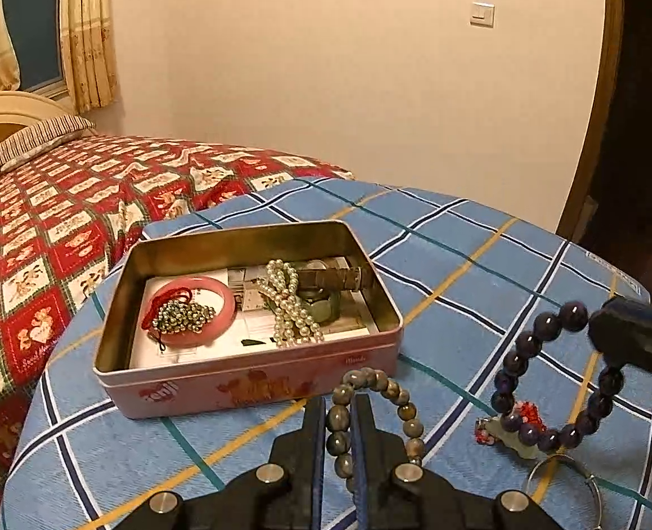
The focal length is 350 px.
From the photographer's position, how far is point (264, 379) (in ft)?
0.632

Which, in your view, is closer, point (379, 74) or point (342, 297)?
point (342, 297)

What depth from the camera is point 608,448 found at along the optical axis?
0.508 feet

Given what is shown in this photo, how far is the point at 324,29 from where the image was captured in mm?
1272

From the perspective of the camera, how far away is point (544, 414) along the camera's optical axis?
190 millimetres

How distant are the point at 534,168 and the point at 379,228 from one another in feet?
3.365

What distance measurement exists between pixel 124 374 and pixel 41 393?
0.378 ft

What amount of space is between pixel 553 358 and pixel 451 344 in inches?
3.62

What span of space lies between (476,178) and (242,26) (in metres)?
1.394

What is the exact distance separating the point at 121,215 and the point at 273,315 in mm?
300

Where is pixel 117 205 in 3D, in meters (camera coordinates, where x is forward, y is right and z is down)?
(0.459, -0.317, -0.101)

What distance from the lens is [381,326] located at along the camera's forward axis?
25.0cm

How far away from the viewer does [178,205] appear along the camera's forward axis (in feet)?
1.440

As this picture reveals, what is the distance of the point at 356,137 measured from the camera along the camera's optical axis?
1462mm

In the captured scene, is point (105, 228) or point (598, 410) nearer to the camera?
point (598, 410)

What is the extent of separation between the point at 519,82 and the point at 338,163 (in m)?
0.890

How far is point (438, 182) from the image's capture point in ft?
4.381

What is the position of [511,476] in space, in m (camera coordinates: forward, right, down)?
(0.157, 0.112, 0.123)

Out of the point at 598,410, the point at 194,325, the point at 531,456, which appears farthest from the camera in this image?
the point at 194,325

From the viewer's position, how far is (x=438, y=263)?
1.096ft

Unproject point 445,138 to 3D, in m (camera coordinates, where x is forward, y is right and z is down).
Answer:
(1.229, 0.452, -0.504)

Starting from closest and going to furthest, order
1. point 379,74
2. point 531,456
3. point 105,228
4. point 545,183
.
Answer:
point 531,456
point 105,228
point 545,183
point 379,74
